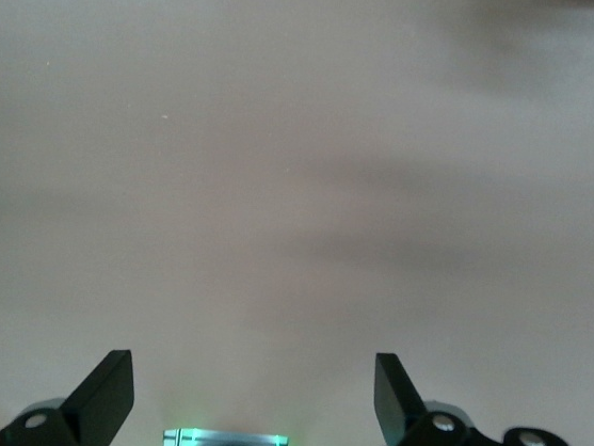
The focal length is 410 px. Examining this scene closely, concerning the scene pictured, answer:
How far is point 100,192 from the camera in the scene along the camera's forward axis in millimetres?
489

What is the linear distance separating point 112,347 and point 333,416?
0.354m

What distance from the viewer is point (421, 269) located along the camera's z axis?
57.0 cm

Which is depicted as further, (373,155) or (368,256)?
(368,256)

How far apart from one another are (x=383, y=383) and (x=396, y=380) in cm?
1.1

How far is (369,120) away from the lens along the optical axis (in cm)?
48.4

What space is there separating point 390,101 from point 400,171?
86 mm

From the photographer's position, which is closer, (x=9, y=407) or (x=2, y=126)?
(x=2, y=126)

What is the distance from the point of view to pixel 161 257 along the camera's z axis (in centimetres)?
52.9

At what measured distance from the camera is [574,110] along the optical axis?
1.647 ft

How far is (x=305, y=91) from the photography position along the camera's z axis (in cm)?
46.5

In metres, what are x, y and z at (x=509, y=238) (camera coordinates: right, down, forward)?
(0.286, 0.021, 0.563)

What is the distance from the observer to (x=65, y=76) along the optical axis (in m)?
0.436

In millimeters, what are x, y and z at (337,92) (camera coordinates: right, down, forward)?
(46, -149, 468)

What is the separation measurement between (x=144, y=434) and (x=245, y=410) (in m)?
0.165

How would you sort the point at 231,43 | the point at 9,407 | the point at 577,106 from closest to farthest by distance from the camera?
1. the point at 231,43
2. the point at 577,106
3. the point at 9,407

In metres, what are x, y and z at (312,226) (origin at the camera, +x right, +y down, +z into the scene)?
(0.020, 0.004, 0.531)

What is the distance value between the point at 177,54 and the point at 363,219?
294 millimetres

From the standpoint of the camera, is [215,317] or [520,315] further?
[520,315]

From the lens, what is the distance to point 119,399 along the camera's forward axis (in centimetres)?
13.9

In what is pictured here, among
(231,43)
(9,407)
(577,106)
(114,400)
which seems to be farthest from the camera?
(9,407)

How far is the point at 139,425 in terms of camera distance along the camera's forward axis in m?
0.635

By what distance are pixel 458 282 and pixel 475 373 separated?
175 mm
